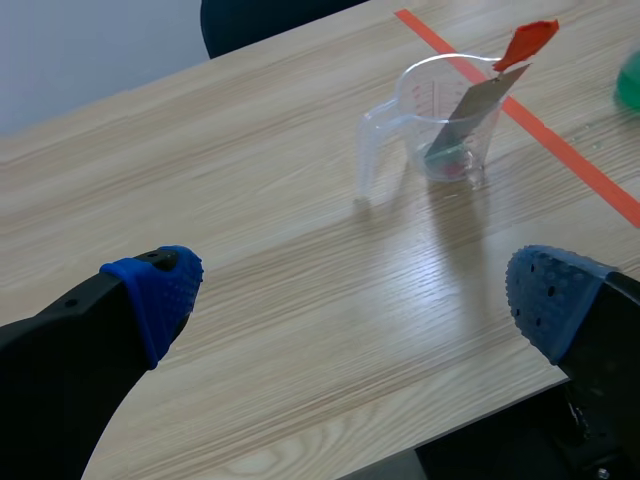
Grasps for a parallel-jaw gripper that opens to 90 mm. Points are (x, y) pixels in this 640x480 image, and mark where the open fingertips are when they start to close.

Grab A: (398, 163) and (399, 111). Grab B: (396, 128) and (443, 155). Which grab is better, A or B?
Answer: A

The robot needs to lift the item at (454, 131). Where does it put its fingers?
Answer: [[489, 20], [543, 99]]

